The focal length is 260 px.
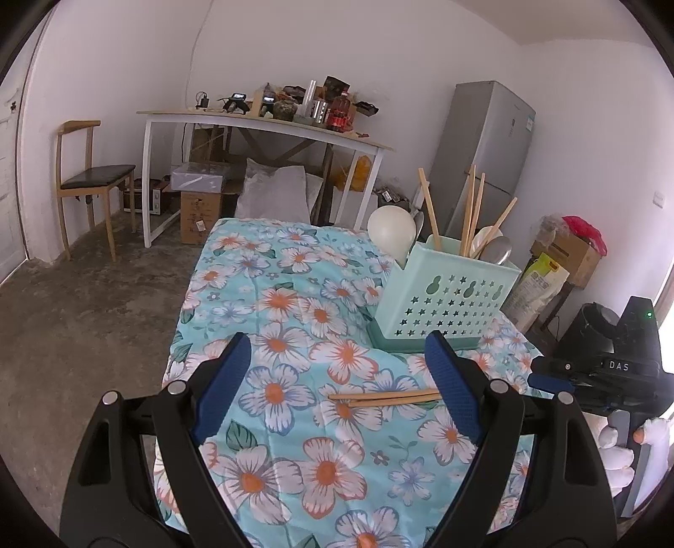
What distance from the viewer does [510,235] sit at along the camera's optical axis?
2075mm

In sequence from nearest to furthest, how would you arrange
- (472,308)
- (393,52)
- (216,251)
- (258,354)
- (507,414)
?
1. (507,414)
2. (258,354)
3. (472,308)
4. (216,251)
5. (393,52)

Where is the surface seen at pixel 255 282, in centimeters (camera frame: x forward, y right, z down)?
(34.6, -11.6, 2.0)

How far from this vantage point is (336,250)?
0.491 m

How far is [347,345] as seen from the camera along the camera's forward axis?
10.98 inches

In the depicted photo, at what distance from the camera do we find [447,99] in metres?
2.034

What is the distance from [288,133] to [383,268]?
0.826 meters

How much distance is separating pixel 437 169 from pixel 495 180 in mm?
597

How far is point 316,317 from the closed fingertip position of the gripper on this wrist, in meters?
0.177

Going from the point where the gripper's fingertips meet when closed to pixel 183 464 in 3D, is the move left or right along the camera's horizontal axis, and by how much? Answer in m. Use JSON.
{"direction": "left", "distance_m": 0.038}

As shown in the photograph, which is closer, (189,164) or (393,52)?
(189,164)

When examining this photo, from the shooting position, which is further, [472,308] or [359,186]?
[359,186]

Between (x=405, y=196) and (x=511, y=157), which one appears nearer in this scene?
(x=511, y=157)

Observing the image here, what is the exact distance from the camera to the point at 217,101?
132.3 centimetres

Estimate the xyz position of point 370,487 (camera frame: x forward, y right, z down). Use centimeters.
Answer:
(15.4, 2.6, 17.9)

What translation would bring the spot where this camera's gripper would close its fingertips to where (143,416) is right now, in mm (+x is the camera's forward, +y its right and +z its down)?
(-75, -64, 14)

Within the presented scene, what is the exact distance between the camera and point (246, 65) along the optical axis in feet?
5.532

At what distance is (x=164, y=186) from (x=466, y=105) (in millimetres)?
2587

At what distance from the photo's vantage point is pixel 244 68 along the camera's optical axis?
169.7 cm

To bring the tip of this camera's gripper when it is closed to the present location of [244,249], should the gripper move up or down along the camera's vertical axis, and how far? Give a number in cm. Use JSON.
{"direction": "up", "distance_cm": 6.6}

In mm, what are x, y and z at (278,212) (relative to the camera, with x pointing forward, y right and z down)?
(1627, -393, -361)

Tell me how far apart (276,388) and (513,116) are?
8.285 ft

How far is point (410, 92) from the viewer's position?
6.519 feet

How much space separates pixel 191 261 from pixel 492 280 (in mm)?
1312

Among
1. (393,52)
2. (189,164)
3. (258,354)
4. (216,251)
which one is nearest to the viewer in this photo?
(258,354)

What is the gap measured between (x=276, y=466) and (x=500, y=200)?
2.532m

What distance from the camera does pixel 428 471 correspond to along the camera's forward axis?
17.3 cm
